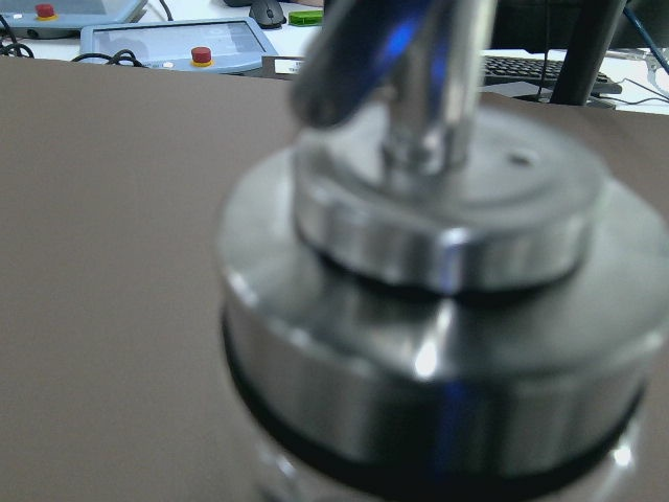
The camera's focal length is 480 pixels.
Query: ok so the spot at column 629, row 134 and the spot at column 228, row 243, which one is further away from the camera in this shot
Result: The spot at column 629, row 134.
Query: Next, the distance between the spot at column 374, row 214 and the spot at column 629, row 134.
Result: ~46.4 centimeters.
Query: What distance separates the spot at column 128, row 477 from the camera?
Result: ~20.5 centimeters.
Query: Report the depth value at the spot at column 451, row 314.
Result: ~13.0 centimeters.
Query: Which would the camera see as farther away: the spot at column 374, row 214 or the spot at column 71, row 349?
Result: The spot at column 71, row 349.
Query: At what distance from the camera does the spot at column 441, row 434 appear?
Result: ~12.6 centimeters.
Query: Checking: how far is the spot at column 228, row 243 from the spot at column 71, row 349?
Result: ~14.8 centimeters.
Query: Give me the direct distance from the spot at column 441, row 434 to the spot at column 128, row 477.
Result: ~14.8 centimeters.
